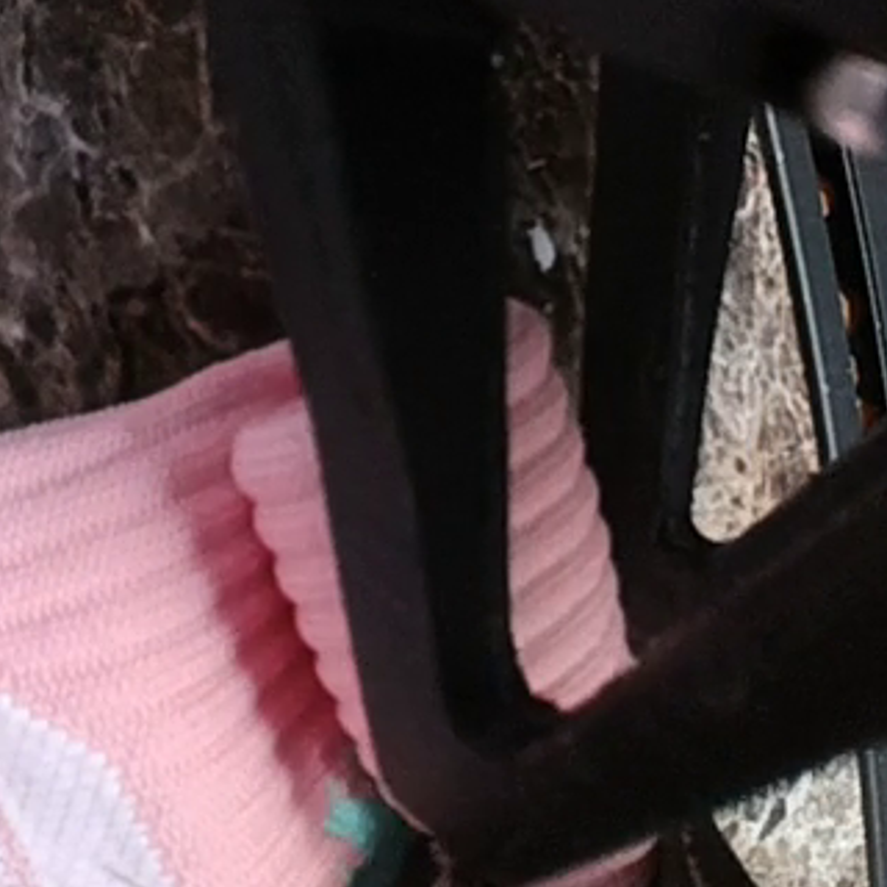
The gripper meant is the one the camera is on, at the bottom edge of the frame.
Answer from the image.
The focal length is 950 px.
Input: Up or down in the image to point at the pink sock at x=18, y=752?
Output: up
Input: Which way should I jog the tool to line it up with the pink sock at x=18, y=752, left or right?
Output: left
